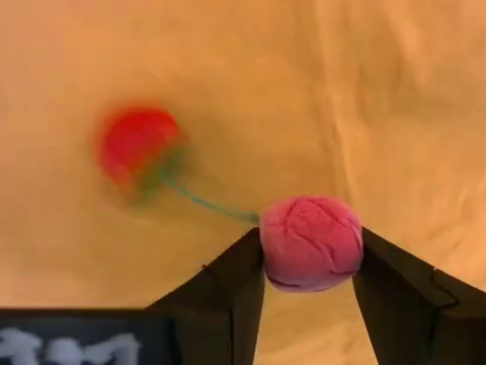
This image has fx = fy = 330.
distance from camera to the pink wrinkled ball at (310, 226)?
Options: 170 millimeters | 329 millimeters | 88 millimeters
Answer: 88 millimeters
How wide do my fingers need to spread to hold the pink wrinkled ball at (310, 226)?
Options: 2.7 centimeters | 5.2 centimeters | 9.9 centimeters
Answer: 2.7 centimeters
